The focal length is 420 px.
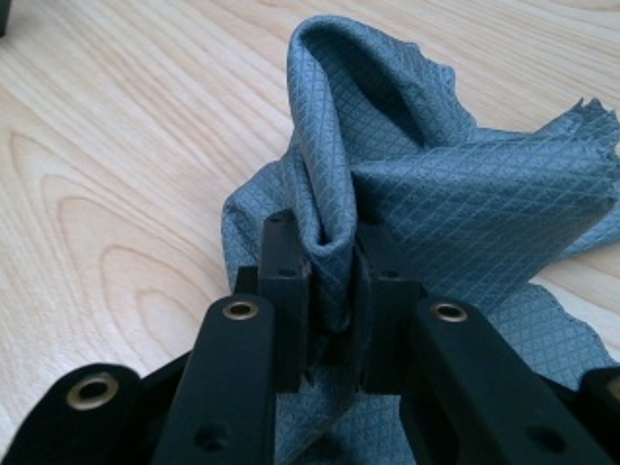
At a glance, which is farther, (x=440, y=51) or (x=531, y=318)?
(x=440, y=51)

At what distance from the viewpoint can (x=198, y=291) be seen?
0.13 m

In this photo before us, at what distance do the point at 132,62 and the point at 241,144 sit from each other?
7.4 cm

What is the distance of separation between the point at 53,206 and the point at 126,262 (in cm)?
4.0

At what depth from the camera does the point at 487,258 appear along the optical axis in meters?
0.10

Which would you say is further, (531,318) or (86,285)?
(86,285)

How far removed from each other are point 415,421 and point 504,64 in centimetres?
15.5

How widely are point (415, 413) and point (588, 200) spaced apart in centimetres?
5.3

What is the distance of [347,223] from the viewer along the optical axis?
8.7 cm

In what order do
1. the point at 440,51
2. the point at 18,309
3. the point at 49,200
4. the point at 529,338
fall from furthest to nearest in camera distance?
1. the point at 440,51
2. the point at 49,200
3. the point at 18,309
4. the point at 529,338

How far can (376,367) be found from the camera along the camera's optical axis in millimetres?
78

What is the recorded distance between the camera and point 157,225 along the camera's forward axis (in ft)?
0.46

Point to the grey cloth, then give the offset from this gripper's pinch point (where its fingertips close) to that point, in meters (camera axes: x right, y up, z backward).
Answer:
(458,204), offset (0.028, 0.012, 0.024)

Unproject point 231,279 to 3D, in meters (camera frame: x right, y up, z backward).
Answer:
(-0.021, -0.013, -0.112)

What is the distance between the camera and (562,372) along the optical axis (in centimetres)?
9.4

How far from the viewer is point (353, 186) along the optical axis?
0.10 metres

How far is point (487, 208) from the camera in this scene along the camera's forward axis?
88mm

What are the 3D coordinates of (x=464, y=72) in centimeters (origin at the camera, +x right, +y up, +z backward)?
(6.1, 6.4, -17.2)
